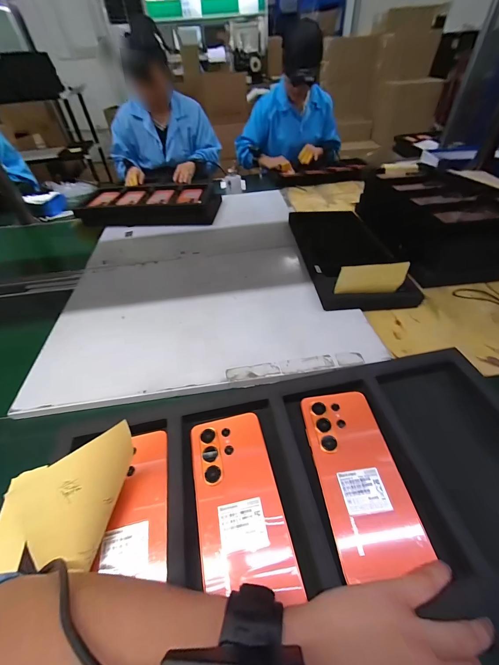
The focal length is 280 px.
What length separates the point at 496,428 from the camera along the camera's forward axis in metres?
0.285

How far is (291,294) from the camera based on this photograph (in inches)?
28.97

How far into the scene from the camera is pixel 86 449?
0.778ft

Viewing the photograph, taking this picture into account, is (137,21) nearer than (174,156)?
Yes

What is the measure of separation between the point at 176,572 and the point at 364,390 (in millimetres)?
252

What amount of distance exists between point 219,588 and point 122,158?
1759 millimetres

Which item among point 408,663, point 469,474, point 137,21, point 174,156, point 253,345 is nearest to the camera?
point 408,663

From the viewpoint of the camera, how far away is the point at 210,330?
2.579 ft

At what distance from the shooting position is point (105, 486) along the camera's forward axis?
0.242 metres

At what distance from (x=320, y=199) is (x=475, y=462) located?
1.116 m

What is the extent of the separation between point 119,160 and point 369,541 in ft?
5.910

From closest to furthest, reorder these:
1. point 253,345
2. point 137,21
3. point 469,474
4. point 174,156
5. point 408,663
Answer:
point 408,663, point 469,474, point 253,345, point 137,21, point 174,156

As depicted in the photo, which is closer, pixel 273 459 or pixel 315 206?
pixel 273 459

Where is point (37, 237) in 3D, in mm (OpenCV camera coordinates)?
(-911, -409, 1185)

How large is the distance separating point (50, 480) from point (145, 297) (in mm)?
586

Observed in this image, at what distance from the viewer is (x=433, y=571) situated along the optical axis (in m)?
0.201

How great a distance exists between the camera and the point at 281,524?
0.802 ft

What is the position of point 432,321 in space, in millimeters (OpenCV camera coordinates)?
(407, -25, 616)

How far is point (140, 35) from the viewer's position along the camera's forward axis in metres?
1.093

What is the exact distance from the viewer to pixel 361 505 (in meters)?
0.252

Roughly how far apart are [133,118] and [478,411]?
180.8 cm

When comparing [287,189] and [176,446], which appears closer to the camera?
[176,446]

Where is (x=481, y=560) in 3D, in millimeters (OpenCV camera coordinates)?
(179, 176, 214)
